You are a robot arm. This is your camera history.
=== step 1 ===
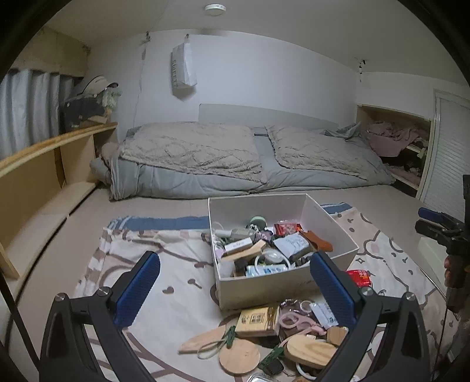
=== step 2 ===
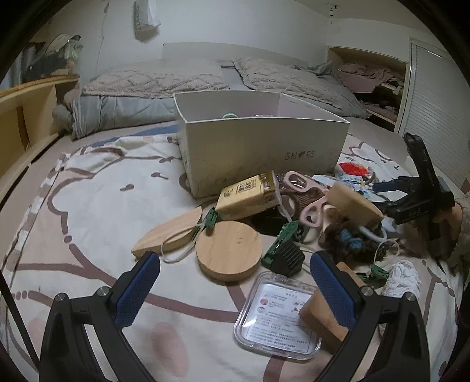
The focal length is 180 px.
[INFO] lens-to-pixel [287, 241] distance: 6.8 inches
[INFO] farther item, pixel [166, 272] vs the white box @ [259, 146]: the white box @ [259, 146]
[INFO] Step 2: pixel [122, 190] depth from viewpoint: 10.0 inches
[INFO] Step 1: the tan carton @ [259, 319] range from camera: 10.2 inches
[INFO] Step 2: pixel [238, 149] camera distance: 9.2 inches
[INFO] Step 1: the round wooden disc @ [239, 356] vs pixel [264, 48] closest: the round wooden disc @ [239, 356]
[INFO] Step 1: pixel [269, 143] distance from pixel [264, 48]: 28.3 inches
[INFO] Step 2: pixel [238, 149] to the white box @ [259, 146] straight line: 1.2 inches
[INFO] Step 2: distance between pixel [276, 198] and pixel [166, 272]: 5.4 inches
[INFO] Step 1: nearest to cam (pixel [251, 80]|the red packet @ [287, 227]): the red packet @ [287, 227]
